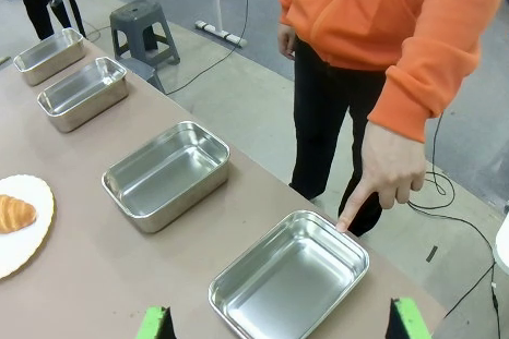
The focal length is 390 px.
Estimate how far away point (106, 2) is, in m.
3.187
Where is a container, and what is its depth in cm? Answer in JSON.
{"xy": [289, 279], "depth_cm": 52.0}
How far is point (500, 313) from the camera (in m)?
1.337
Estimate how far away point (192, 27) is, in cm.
270.8
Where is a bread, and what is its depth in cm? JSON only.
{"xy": [3, 214], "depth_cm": 55.6}
